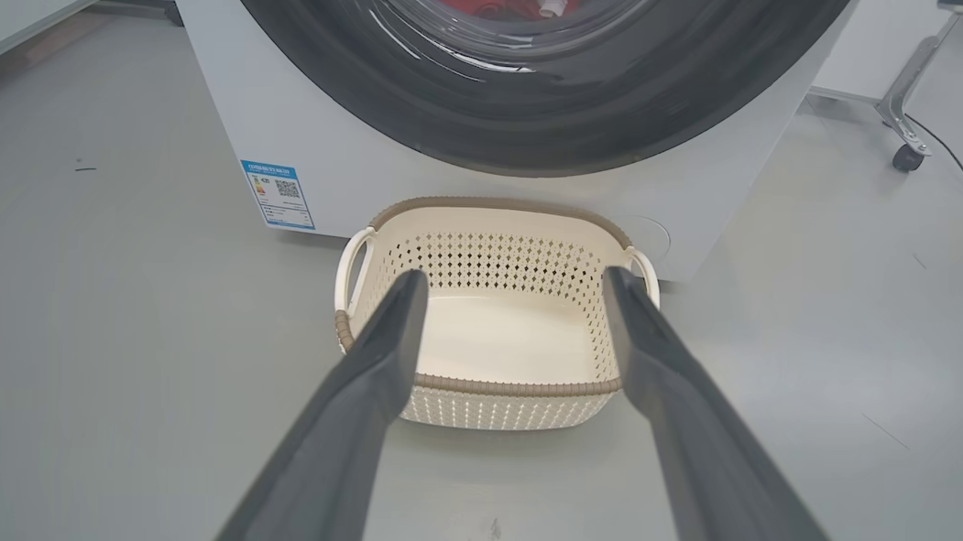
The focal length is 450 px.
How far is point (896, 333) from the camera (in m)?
0.62
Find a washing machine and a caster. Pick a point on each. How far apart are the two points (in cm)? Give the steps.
Washing machine: pixel (534, 40), depth ~ 38.6 cm
Caster: pixel (905, 162), depth ~ 92.9 cm
Gap across the image ~ 82.6 cm
Depth gap = 92.9 - 38.6 = 54.3 cm
Total distance = sqrt(gap across the image**2 + depth gap**2) = sqrt(82.6**2 + 54.3**2) = 98.8 cm
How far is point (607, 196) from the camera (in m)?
0.49
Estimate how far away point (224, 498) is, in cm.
39.2
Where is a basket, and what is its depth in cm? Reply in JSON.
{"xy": [519, 368], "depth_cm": 51.4}
